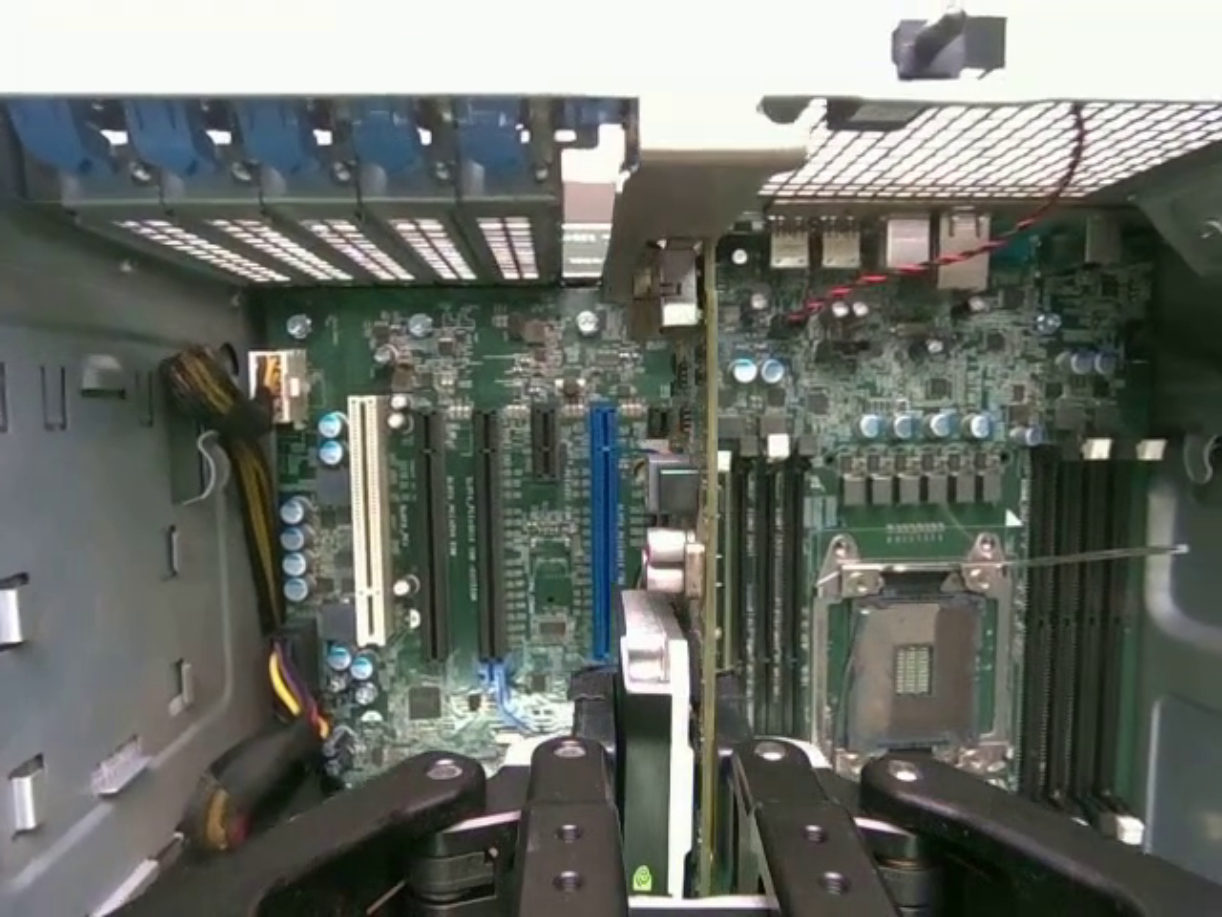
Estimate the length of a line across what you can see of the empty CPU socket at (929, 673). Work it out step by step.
Actual size ≈ 4.9 cm
Endpoints: (848, 669), (974, 676)
Size in pixels = √((974 - 848)² + (676 - 669)²) = 126 px
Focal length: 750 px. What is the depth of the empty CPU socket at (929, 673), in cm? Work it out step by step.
Distance = focal length · actual size / size in pixels = 750 · 4.9 / 126 = 29.2 cm
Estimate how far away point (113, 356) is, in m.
0.182
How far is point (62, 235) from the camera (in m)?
0.164
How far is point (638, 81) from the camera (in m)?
0.116
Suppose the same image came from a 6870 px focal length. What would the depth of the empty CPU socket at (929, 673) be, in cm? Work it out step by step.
Distance = focal length · actual size / size in pixels = 6870 · 4.9 / 126 = 267.2 cm
